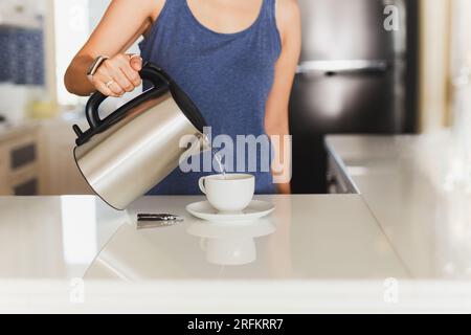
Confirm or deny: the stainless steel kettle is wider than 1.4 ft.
No
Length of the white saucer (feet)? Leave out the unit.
0.5
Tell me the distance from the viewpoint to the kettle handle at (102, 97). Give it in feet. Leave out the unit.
6.3
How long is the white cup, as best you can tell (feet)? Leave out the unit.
0.3
